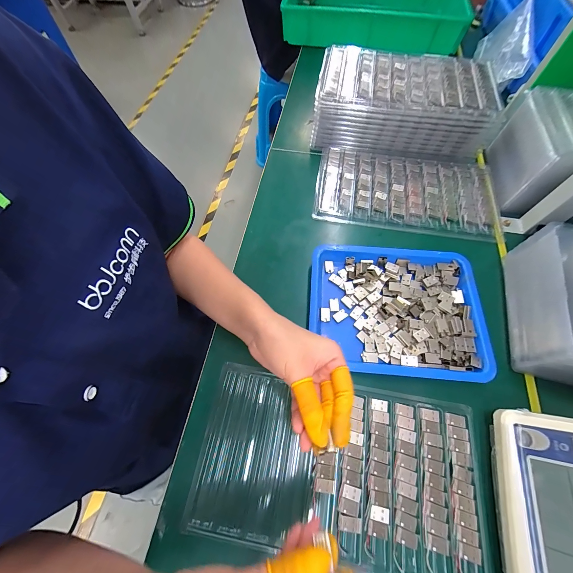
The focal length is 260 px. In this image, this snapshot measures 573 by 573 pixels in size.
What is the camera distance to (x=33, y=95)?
0.153 metres

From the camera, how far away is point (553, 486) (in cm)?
23.3

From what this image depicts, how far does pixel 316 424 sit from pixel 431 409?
17.2 cm

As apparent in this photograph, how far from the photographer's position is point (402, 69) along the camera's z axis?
45.8 cm

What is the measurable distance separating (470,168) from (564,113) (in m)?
0.141

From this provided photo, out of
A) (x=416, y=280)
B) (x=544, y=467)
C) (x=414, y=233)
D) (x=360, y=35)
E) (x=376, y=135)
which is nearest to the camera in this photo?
(x=544, y=467)

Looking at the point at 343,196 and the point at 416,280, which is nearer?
the point at 416,280

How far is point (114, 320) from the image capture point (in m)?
0.205

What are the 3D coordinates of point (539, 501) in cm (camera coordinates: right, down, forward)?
(22.8, 19.3, 23.5)

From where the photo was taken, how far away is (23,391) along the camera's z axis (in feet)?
0.493

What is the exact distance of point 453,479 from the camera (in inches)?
10.62

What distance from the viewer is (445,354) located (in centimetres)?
31.5

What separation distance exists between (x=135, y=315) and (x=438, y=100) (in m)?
0.519

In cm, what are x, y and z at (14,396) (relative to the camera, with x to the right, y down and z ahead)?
(-15.2, 6.1, 14.6)

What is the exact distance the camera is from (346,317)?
34.7cm

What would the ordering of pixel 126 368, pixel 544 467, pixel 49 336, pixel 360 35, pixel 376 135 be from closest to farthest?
pixel 49 336, pixel 126 368, pixel 544 467, pixel 376 135, pixel 360 35

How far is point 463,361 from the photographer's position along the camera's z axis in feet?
1.005

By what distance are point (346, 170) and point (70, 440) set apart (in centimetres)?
49.4

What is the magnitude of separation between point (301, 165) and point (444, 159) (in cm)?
25.8

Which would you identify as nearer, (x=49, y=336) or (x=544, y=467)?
(x=49, y=336)

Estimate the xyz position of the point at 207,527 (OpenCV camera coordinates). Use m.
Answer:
(-0.077, 0.236, 0.255)

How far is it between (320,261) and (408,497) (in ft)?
0.924

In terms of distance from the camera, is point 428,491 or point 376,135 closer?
point 428,491
